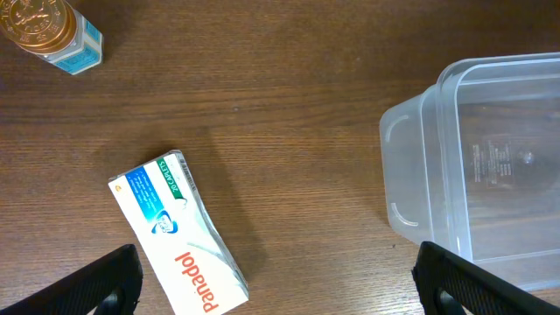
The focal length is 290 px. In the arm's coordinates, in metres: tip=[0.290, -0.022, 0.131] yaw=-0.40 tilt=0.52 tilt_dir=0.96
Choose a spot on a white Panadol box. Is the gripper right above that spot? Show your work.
White Panadol box: at (154, 191)
Spot straight below the gripper: (259, 207)
Error right in the picture ≈ -0.072 m
Error up in the picture ≈ 0.016 m
Picture right, in the arm's axes = (cos(yaw), sin(yaw)) = (cos(-0.40), sin(-0.40)) = (0.921, -0.389)
Picture up, in the arm's axes = (-sin(yaw), cos(yaw)) = (0.389, 0.921)
Move = error right × picture right + error up × picture up = -0.072 × (0.921, -0.389) + 0.016 × (0.389, 0.921) = (-0.060, 0.043) m
New position = tip + move = (0.290, -0.022) + (-0.060, 0.043) = (0.230, 0.021) m
Distance to move = √((-0.060)² + 0.043²) = 0.074 m
Lined up (within 0.02 m)? 0.074 ≥ 0.02, so no
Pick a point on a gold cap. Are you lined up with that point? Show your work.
Gold cap: at (38, 21)
Spot straight below the gripper: (259, 207)
Error right in the picture ≈ -0.137 m
Error up in the picture ≈ 0.119 m
Picture right, in the arm's axes = (cos(yaw), sin(yaw)) = (cos(-0.40), sin(-0.40)) = (0.921, -0.389)
Picture up, in the arm's axes = (-sin(yaw), cos(yaw)) = (0.389, 0.921)
Move = error right × picture right + error up × picture up = -0.137 × (0.921, -0.389) + 0.119 × (0.389, 0.921) = (-0.080, 0.163) m
New position = tip + move = (0.290, -0.022) + (-0.080, 0.163) = (0.210, 0.141) m
Distance to move = √((-0.080)² + 0.163²) = 0.182 m
Lined up (within 0.02 m)? 0.182 ≥ 0.02, so no
